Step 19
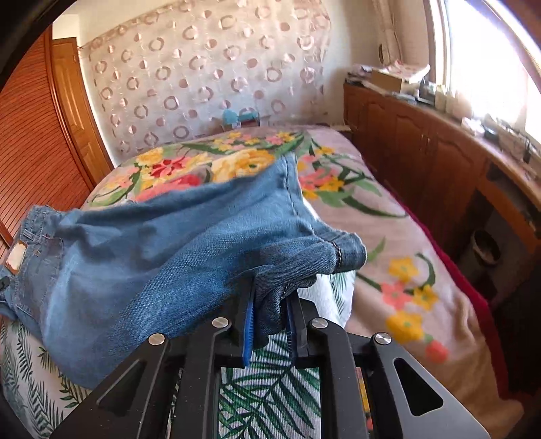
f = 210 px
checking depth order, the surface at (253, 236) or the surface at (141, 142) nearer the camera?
the surface at (253, 236)

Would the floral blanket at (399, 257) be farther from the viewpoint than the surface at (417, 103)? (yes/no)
no

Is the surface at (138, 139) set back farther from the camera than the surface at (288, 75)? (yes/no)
yes

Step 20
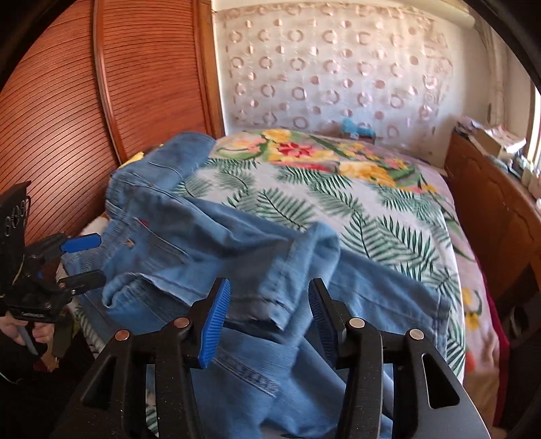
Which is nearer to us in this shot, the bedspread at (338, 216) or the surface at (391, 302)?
the surface at (391, 302)

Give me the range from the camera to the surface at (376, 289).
21.7 centimetres

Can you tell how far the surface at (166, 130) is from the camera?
96.1 centimetres

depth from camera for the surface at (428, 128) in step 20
134.5 centimetres

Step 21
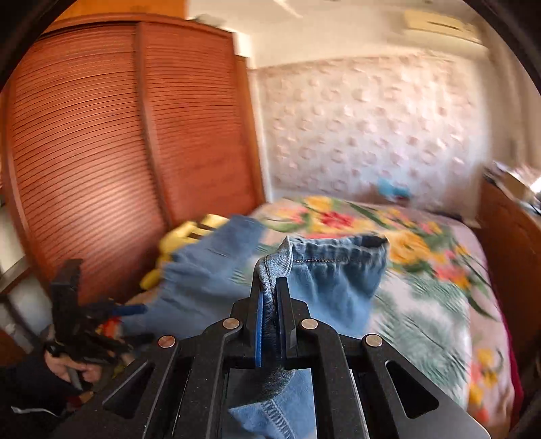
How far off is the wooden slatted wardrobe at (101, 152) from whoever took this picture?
62.6 centimetres

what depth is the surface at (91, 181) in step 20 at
64.7 centimetres

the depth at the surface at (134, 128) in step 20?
76.7 centimetres

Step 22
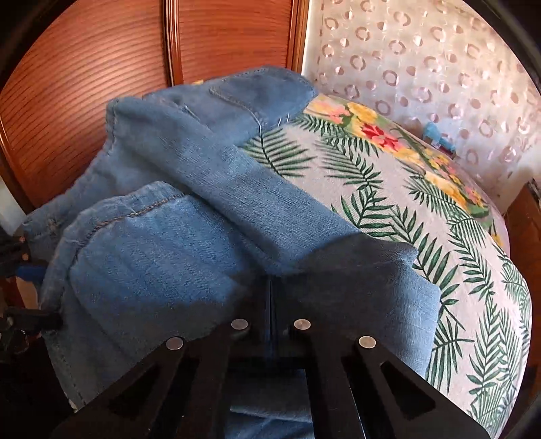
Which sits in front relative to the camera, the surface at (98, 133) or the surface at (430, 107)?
the surface at (98, 133)

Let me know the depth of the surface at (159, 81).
51.8 centimetres

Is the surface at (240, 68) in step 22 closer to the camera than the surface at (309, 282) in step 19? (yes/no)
no

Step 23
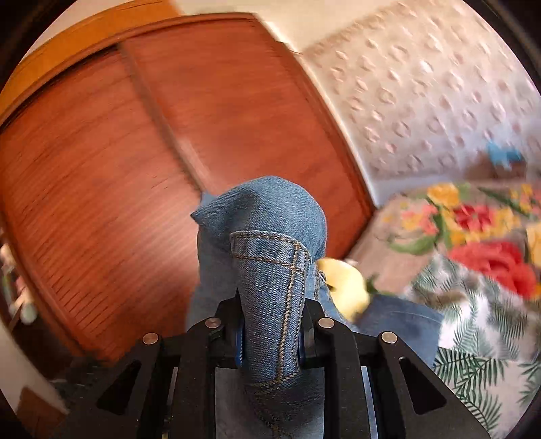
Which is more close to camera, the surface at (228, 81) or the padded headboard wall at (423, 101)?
the surface at (228, 81)

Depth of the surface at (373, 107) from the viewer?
139.1 centimetres

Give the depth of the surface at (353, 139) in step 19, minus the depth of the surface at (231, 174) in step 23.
97.0 centimetres

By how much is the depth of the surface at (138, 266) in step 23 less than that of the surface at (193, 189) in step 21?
52.8 centimetres

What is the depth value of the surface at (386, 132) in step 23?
146.4 centimetres

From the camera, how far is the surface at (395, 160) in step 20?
105.7 centimetres

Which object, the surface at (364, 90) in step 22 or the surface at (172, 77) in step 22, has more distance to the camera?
the surface at (364, 90) in step 22

